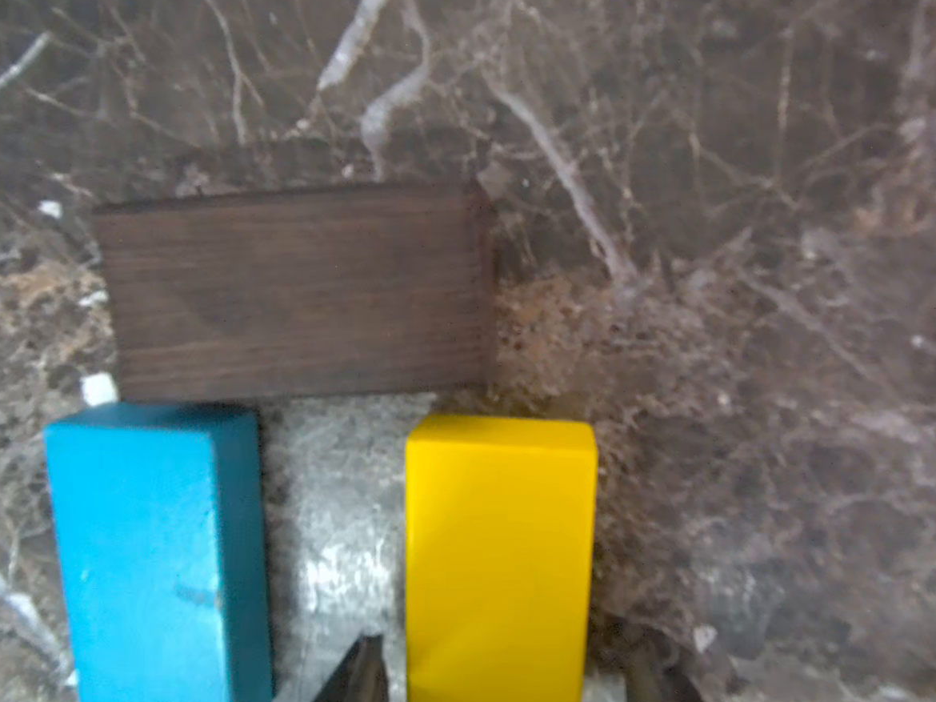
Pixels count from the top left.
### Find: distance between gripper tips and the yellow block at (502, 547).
2.6 centimetres

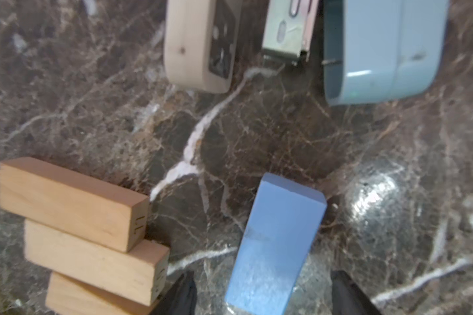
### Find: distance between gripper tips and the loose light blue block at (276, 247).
1.6 centimetres

